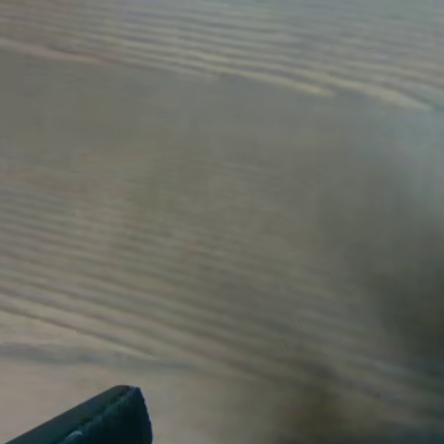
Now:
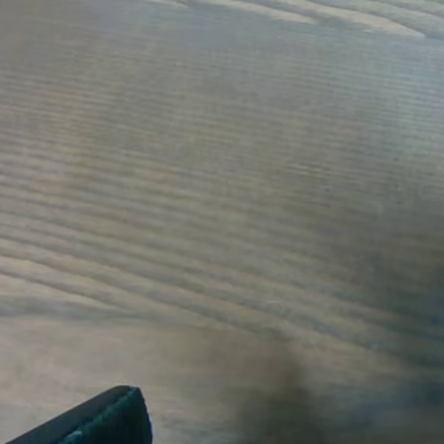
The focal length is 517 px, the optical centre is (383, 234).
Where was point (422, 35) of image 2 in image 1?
[430, 108]
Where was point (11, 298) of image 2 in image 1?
[66, 348]
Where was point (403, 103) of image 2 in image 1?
[412, 173]
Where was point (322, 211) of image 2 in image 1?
[340, 272]
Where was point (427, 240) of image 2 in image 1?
[432, 300]
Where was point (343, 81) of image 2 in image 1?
[358, 151]
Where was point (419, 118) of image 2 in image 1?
[426, 186]
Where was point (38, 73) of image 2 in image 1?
[88, 140]
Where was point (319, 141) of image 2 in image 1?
[337, 207]
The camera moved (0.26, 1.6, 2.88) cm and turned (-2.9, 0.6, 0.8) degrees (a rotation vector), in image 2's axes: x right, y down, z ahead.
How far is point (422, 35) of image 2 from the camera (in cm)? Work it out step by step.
Match in image 1: (430, 108)
Lens distortion: small
Without the rotation = (430, 108) rotated by (2.9, -0.6, -0.8) degrees = (423, 79)
Disparity in y = 79 − 35 = 44 px
Pixels from centre = 79 − 234 = -155 px
Depth = (focal length × move down − pixels from centre × move ahead) / disparity = (517 × 1.6 − (-155) × 2.88) / 44 = (827.2 − (-446.4)) / 44 = 1273.6 / 44 = 28.9 cm
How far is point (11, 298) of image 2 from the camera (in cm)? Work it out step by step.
Match in image 1: (66, 348)
Lens distortion: too large to triangulate
Estimated depth ≈ 20.0 cm
